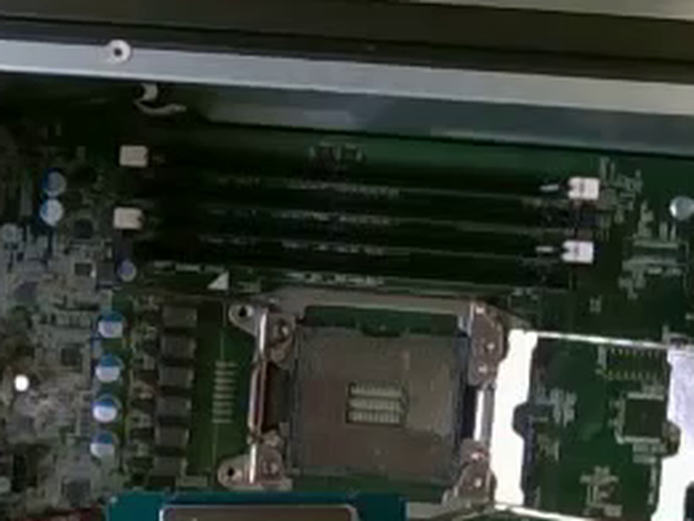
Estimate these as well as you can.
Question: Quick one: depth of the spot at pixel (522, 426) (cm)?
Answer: 36.8

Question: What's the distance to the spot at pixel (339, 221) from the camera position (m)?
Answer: 0.361

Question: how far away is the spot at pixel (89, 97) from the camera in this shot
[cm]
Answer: 31.9

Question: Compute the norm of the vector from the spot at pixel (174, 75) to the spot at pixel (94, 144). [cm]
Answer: 15.2

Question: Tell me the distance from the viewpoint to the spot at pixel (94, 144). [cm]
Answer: 35.3

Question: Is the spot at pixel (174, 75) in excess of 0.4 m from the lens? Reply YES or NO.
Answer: NO

